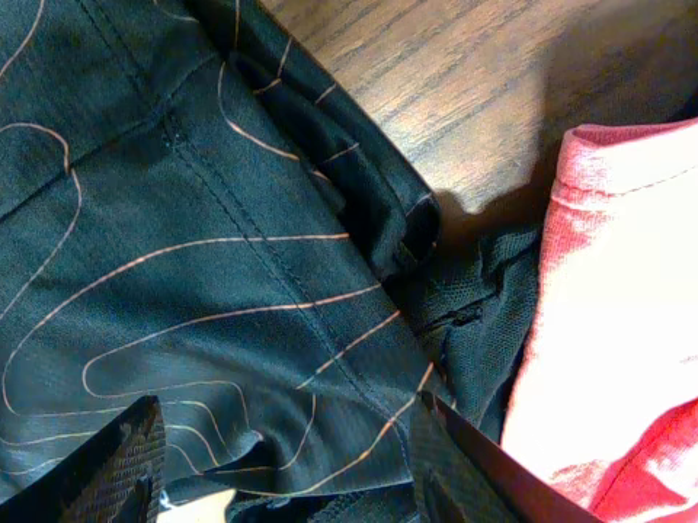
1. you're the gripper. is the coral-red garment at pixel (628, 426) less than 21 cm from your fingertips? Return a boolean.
True
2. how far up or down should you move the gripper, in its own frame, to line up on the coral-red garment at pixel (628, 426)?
Down by 5.5 cm
